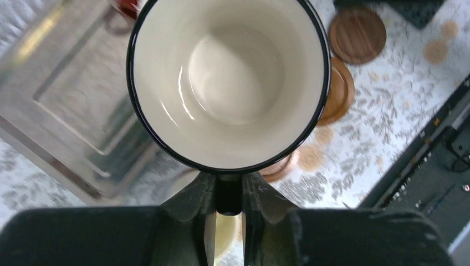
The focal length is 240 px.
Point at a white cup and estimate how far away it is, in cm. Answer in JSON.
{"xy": [229, 60], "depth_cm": 12.3}
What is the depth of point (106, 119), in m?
0.349
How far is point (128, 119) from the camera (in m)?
0.350
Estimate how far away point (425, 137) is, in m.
0.374
